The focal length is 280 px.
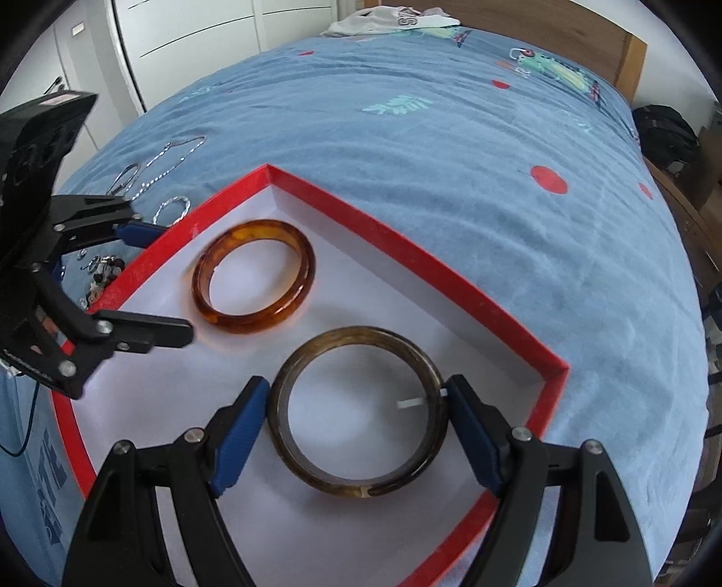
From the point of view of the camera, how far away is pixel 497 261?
152 millimetres

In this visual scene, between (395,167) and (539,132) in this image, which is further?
(539,132)

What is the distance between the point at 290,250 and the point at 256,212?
0.037 metres

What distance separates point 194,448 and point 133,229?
6.03 inches

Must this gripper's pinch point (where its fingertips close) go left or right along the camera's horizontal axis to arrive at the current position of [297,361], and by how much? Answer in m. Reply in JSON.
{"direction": "left", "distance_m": 0.027}

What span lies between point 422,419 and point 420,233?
0.354ft

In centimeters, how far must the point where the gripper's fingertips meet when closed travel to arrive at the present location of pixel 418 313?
4.5

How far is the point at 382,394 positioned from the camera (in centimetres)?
12.2

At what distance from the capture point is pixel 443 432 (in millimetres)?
98

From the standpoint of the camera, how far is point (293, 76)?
376mm

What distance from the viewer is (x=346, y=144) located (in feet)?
0.728

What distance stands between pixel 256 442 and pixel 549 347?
0.157 meters

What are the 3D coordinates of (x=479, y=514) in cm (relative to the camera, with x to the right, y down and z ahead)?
(4.7, 8.1, 7.7)

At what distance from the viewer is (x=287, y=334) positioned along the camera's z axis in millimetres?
139

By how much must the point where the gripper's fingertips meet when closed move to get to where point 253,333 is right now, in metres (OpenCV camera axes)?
(-0.055, -0.021, 0.008)

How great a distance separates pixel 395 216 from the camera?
0.173m

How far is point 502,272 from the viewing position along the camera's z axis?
0.148 m

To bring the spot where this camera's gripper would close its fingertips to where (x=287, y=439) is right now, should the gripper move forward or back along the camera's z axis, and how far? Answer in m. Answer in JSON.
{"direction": "back", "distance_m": 0.028}

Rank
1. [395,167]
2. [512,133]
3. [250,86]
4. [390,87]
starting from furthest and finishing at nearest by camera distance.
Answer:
[250,86], [390,87], [512,133], [395,167]

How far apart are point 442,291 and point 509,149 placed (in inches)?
8.92

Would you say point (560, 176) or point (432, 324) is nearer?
point (432, 324)

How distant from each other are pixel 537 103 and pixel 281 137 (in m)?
0.482

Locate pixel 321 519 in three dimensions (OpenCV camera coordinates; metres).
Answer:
(-0.016, 0.094, 0.094)

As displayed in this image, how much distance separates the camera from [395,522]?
0.301 feet

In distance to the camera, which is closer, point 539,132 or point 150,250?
point 150,250

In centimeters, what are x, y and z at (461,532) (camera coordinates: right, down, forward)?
(4.1, 9.0, 7.6)

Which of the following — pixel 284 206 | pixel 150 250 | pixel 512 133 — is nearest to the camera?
pixel 150 250
